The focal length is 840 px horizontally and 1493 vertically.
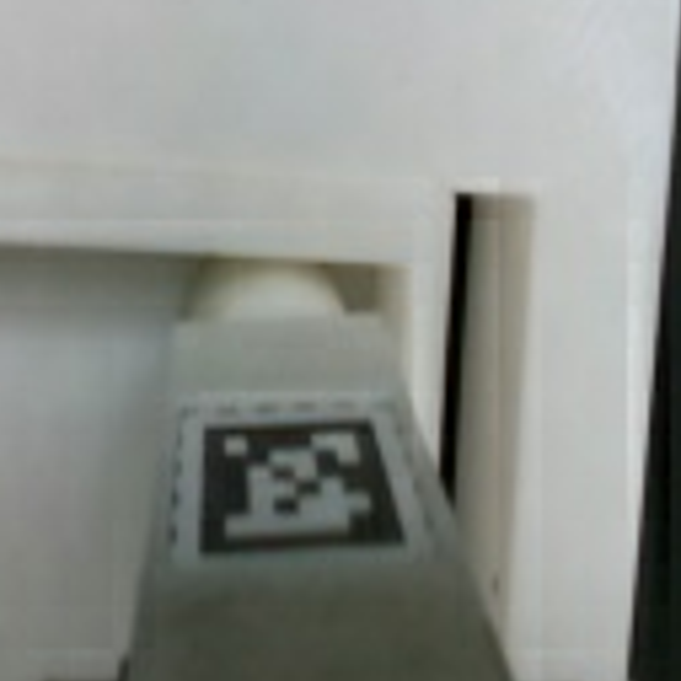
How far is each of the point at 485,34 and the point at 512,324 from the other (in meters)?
0.025

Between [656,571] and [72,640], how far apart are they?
0.364ft

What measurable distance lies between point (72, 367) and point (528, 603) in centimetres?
7.9

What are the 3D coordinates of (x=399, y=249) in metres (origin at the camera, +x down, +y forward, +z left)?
(-0.007, 0.122, -0.008)

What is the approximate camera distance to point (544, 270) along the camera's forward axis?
0.126m

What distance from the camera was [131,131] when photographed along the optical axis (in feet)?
0.375

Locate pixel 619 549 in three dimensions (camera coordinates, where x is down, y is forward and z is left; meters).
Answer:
(0.018, 0.134, -0.042)

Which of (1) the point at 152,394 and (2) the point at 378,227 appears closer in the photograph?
(2) the point at 378,227

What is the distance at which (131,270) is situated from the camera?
0.144 m

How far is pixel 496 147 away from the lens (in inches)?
4.81

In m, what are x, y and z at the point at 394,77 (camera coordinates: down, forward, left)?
(-0.021, 0.119, -0.007)

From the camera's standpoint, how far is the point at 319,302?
0.130 m

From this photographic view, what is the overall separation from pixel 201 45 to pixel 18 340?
53mm

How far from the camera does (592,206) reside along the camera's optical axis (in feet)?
0.412

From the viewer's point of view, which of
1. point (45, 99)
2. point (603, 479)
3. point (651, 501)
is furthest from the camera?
point (651, 501)

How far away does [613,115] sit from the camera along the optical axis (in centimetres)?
12.4

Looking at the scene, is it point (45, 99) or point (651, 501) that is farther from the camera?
point (651, 501)

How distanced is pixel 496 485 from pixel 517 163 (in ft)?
0.093

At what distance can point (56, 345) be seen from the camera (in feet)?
0.475

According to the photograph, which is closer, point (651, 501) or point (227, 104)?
point (227, 104)

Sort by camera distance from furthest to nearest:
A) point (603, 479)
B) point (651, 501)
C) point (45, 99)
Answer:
point (651, 501)
point (603, 479)
point (45, 99)

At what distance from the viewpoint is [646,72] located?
0.124 meters

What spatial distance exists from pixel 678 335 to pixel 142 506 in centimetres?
10.0
